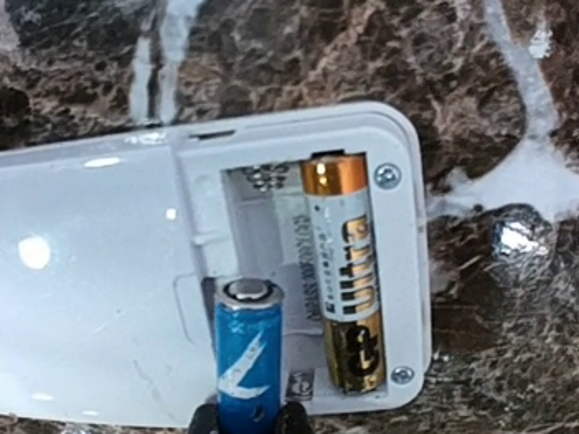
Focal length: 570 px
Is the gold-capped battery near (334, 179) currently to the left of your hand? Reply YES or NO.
NO
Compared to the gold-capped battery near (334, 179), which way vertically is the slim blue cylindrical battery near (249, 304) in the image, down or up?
Down
